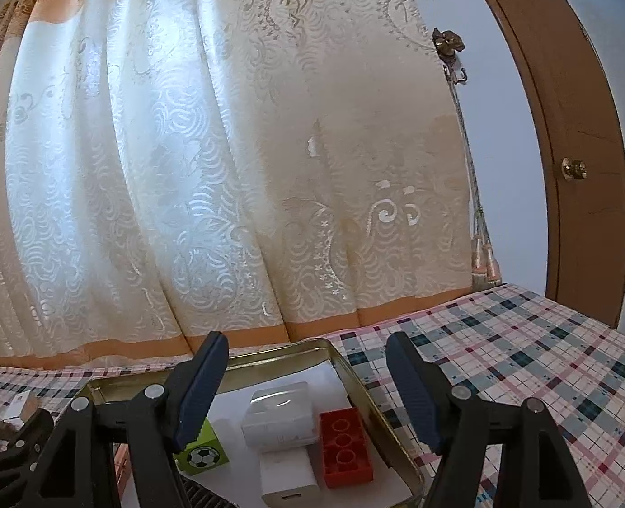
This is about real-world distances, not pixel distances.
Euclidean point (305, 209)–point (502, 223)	38.9 cm.
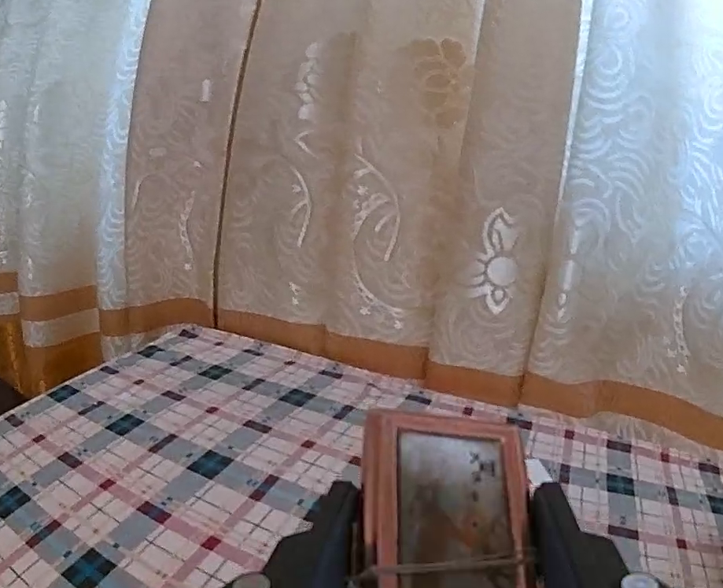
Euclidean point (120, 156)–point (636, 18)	47.8 cm.
